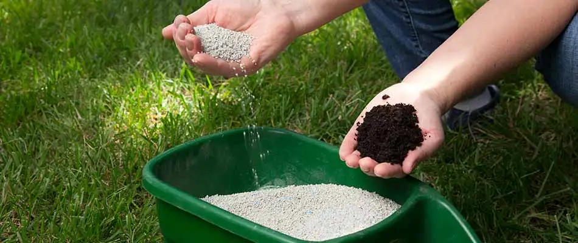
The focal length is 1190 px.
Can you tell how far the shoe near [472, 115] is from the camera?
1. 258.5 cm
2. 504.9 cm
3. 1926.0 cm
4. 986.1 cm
1.
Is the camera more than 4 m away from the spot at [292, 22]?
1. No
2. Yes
1.
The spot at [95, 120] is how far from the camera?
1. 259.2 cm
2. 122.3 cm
1.
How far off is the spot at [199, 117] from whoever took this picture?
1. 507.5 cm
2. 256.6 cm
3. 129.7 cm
2.
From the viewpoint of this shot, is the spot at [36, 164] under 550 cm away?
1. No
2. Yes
2.
